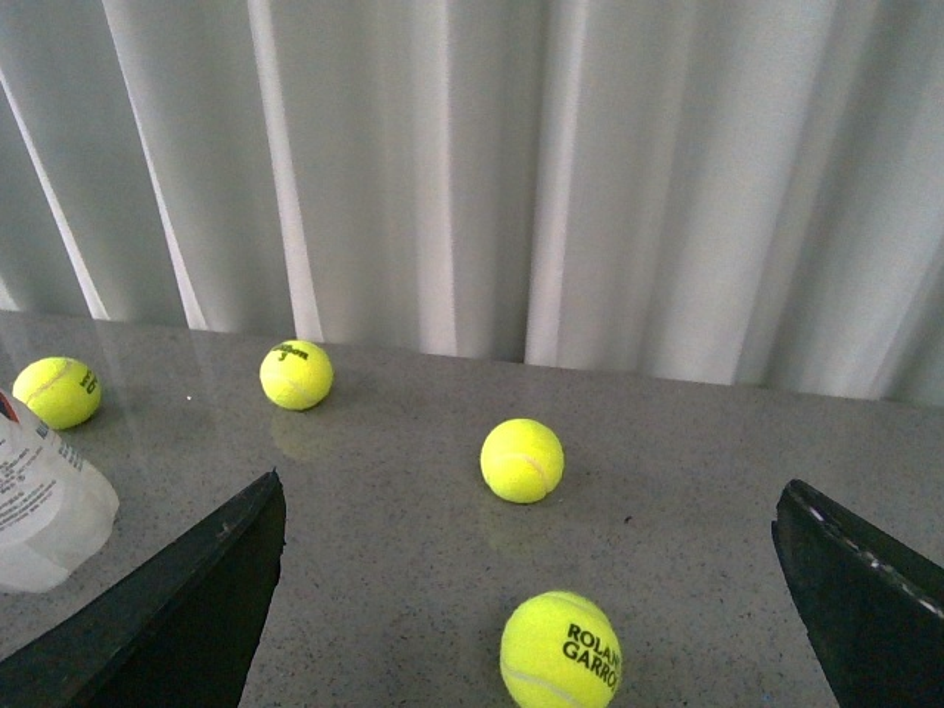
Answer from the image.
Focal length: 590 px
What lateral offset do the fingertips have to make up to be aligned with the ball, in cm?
Right by 3.9 centimetres.
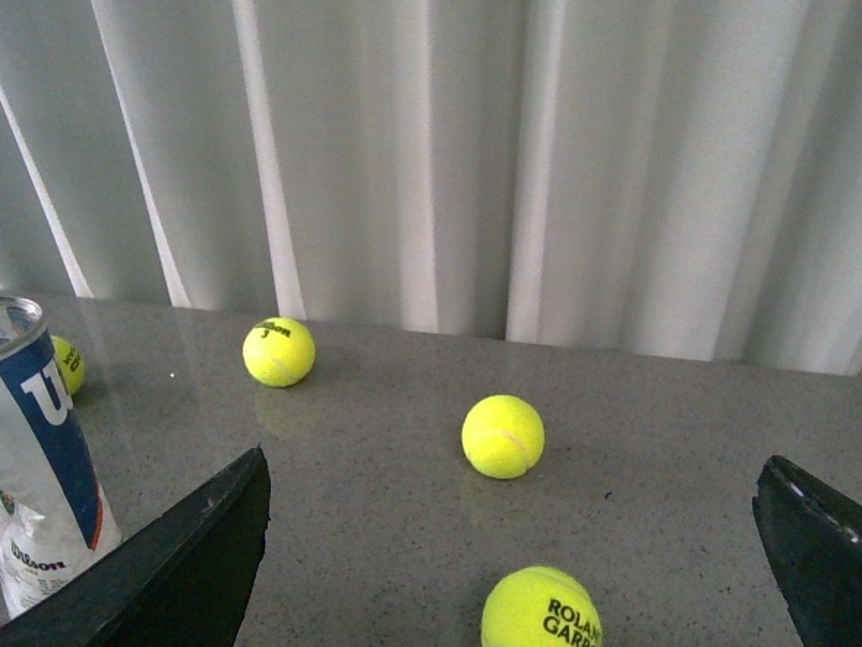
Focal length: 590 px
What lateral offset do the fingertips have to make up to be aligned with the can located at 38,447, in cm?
Left by 19.5 centimetres.
